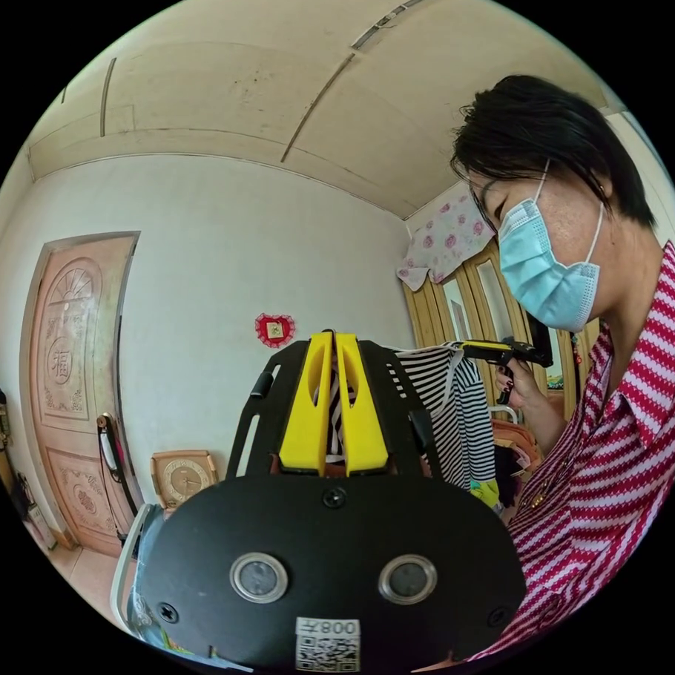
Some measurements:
distance to the surface at (189,483) minus distance to the surface at (314,505): 1.1 m
the surface at (314,505) ↔ the surface at (431,227) distance: 3.4 m
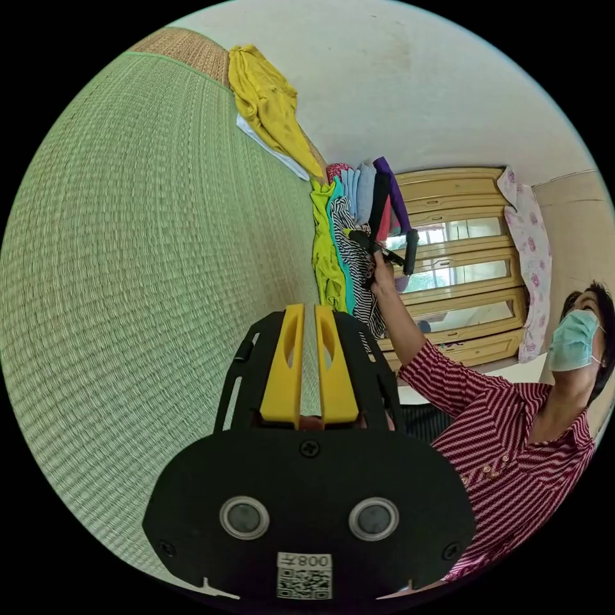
distance to the surface at (229,273) minus distance to the surface at (163,301): 0.1 m
the surface at (200,242) ↔ the surface at (163,301) distance: 0.1 m
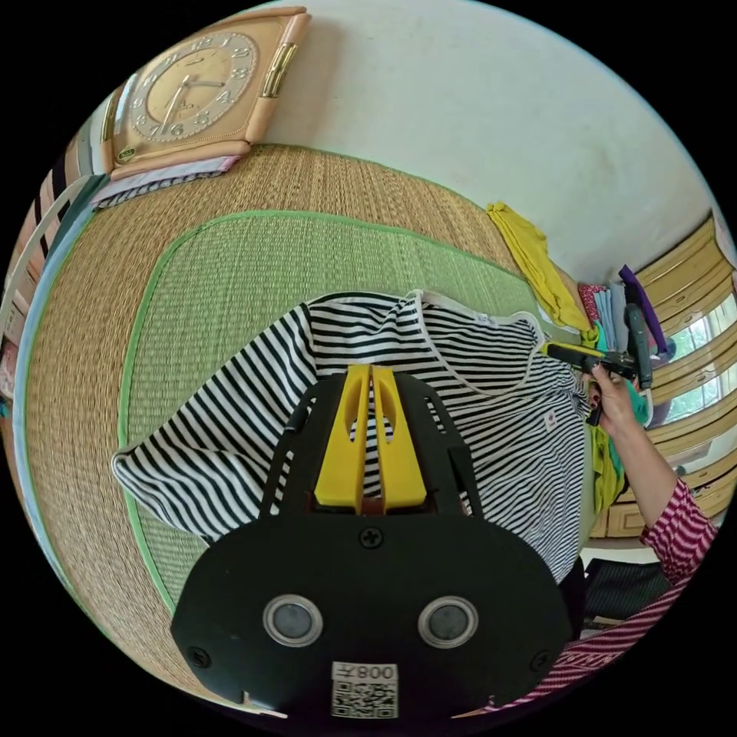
the surface at (289,279) ↔ the surface at (268,239) distance: 0.1 m
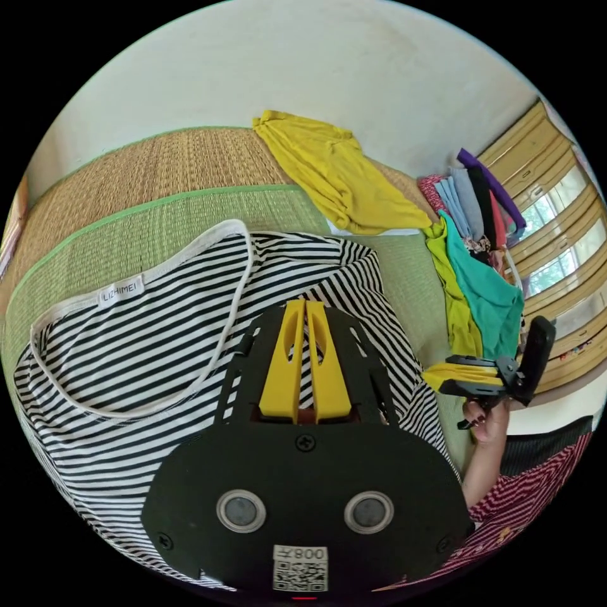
the surface at (198,312) ↔ the surface at (237,236) distance: 0.1 m
